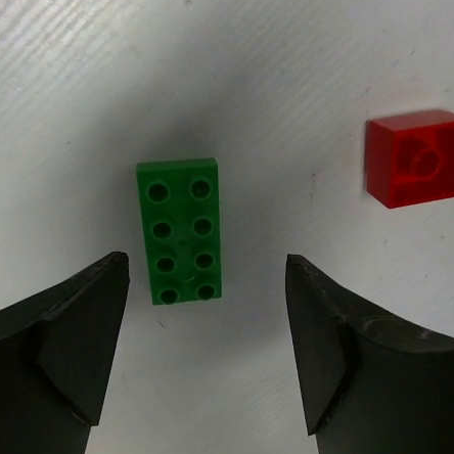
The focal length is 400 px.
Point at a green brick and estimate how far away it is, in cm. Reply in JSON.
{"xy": [178, 191], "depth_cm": 15.7}
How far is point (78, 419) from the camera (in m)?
0.100
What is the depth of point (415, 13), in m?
0.150
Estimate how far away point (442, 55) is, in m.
0.159
